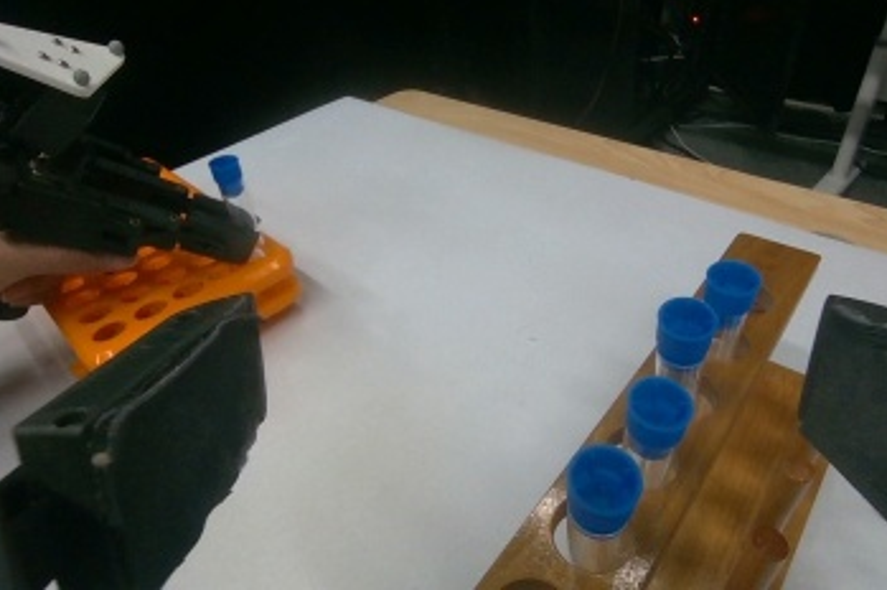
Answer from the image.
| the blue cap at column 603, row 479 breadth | 0.6in |
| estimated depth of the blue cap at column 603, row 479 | 4.8in |
